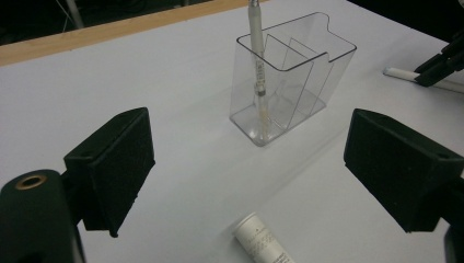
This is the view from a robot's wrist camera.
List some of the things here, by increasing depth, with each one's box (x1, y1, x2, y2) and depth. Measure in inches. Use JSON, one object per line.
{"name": "white cylindrical tube", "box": [234, 214, 294, 263], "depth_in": 7.2}
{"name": "clear plastic pen holder", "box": [230, 13, 356, 146], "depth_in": 7.9}
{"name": "clear pen", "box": [248, 0, 269, 141], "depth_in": 8.8}

